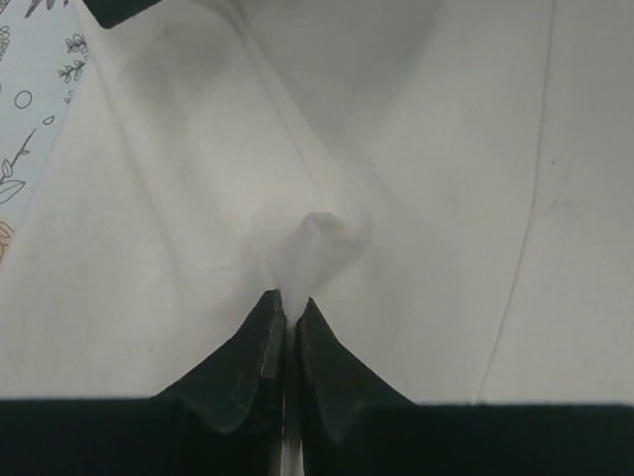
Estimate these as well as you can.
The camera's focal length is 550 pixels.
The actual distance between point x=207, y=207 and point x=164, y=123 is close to 1.2 inches.
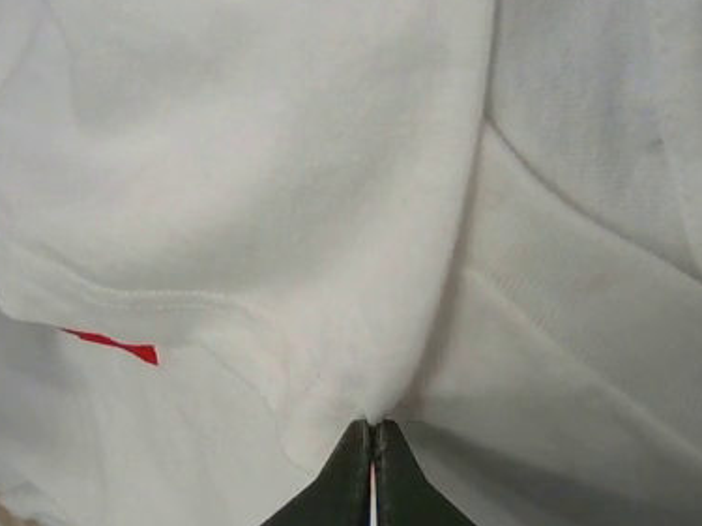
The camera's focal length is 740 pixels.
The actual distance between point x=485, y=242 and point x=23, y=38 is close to 5.4 inches.
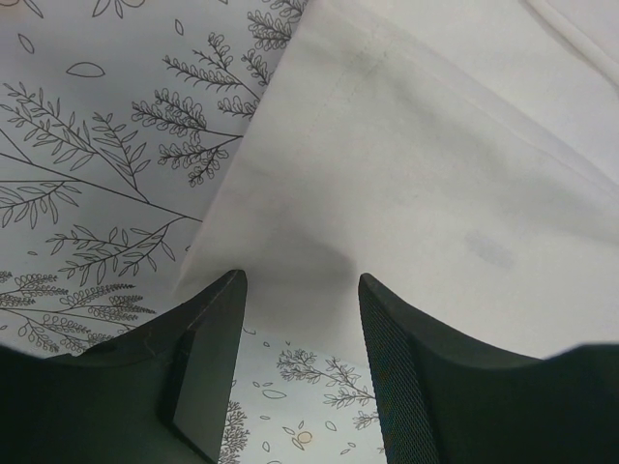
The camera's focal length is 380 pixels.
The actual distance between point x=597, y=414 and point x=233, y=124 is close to 5.0 inches.
